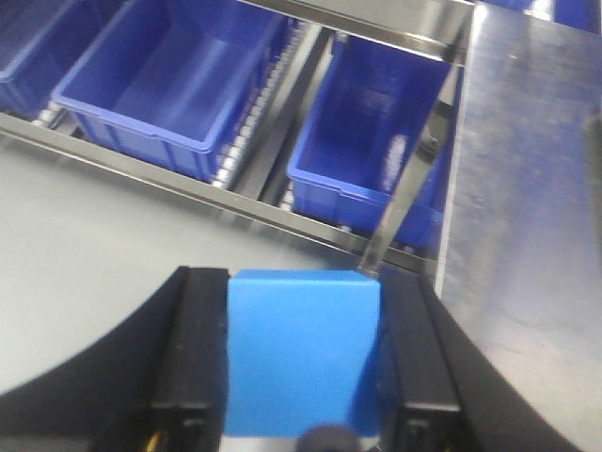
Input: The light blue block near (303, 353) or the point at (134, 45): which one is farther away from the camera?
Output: The point at (134, 45)
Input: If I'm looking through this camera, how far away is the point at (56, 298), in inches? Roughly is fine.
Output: 40 in
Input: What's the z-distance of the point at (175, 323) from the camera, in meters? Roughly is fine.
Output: 0.09 m
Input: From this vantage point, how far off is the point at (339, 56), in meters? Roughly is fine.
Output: 1.01 m
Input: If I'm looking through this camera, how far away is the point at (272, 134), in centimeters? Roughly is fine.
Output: 106 cm
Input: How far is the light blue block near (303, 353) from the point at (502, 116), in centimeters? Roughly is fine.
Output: 39 cm
